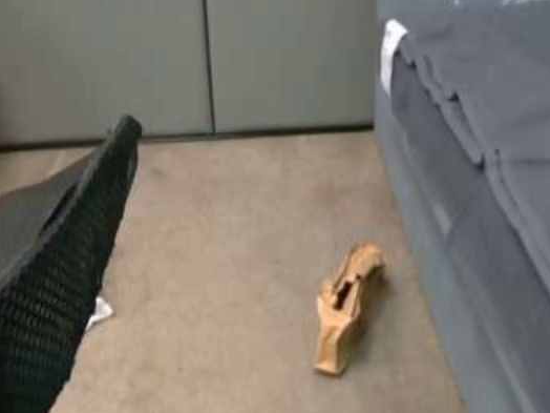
the spot at pixel (x=67, y=19) z-depth: 115.6 cm
spatial distance the spot at pixel (x=345, y=233) to the spot at pixel (x=394, y=303): 17.0 cm
depth reading for the spot at pixel (x=124, y=25): 116.0 cm
camera-to-spot at pixel (x=122, y=13) distance: 115.0 cm
